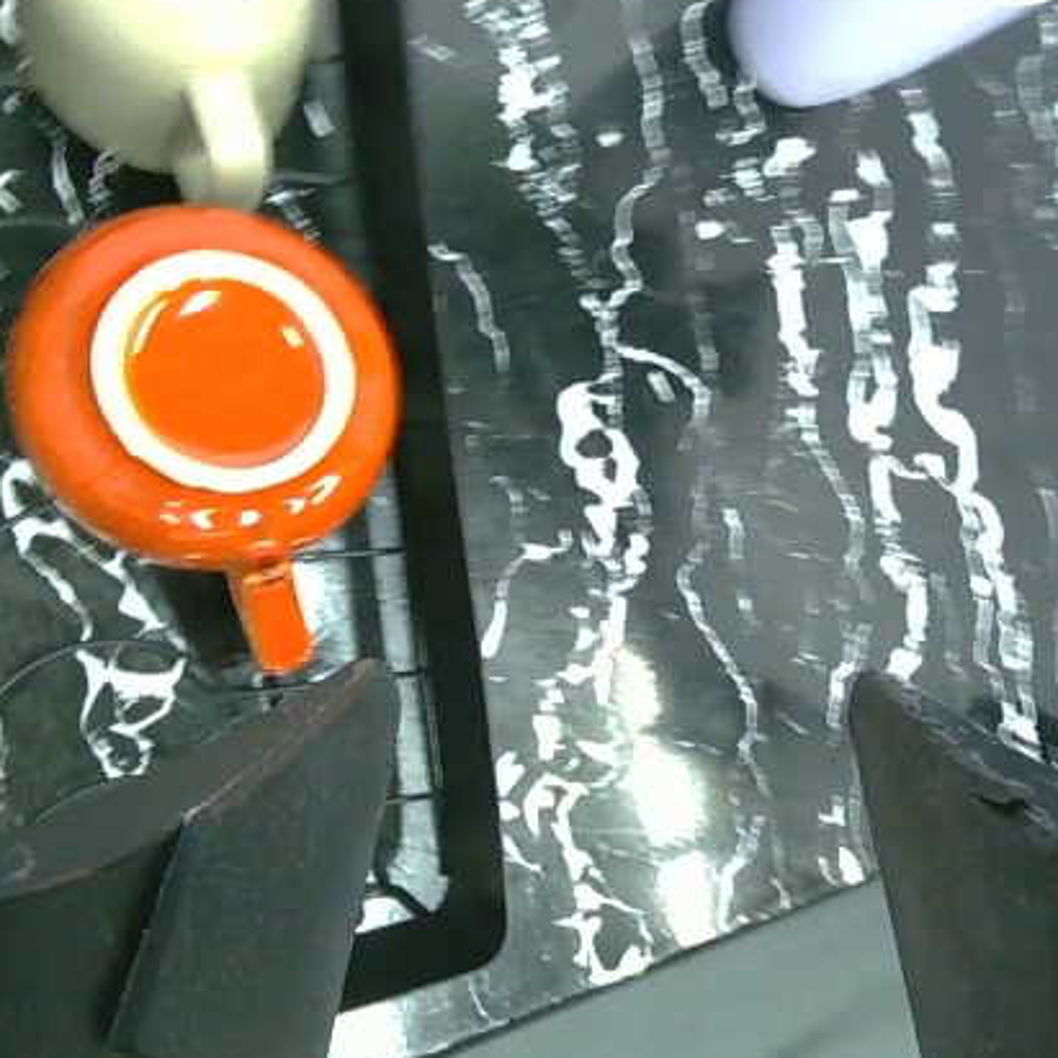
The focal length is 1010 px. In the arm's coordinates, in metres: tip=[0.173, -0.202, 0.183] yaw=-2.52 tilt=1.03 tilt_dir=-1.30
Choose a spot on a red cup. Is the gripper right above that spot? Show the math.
Red cup: pixel (204, 387)
Where the gripper would land: (339, 667)
Error right in the image: about -0.049 m
Error up in the image: about 0.060 m
Image right, in the arm's axes = (cos(yaw), sin(yaw)) = (cos(-2.52), sin(-2.52)) = (-0.813, -0.582)
Image up, in the arm's axes = (-sin(yaw), cos(yaw)) = (0.582, -0.813)
Move = error right * image right + error up * image up = -0.049 * (-0.813, -0.582) + 0.060 * (0.582, -0.813) = (0.075, -0.020) m
New position = tip + move = (0.173, -0.202) + (0.075, -0.020) = (0.248, -0.222) m
Length of the move = sqrt(0.075^2 + (-0.020)^2) = 0.078 m
Lined up (within 0.02 m)? 0.078 >= 0.02, so no
